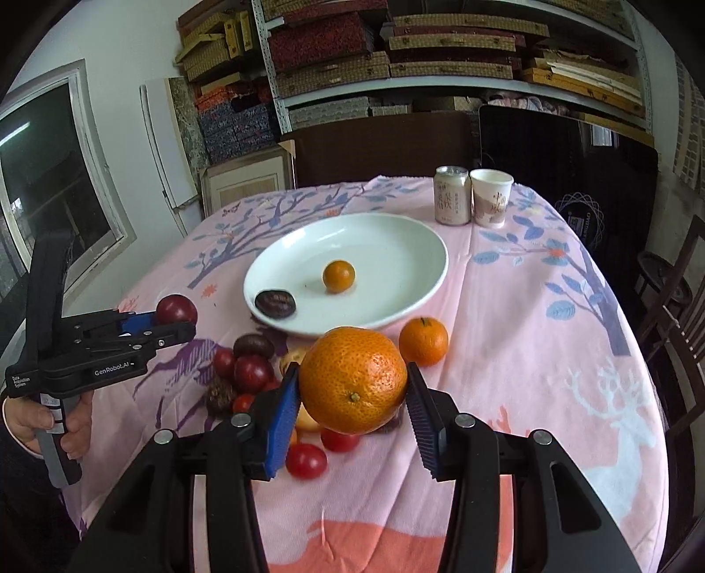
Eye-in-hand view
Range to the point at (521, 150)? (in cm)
About 80.4 cm
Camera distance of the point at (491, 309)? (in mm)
About 267 mm
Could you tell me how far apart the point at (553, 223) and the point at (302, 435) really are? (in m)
About 0.486 m
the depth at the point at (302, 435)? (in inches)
About 8.0 in
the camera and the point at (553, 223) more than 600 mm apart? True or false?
False
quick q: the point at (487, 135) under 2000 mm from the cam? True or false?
True
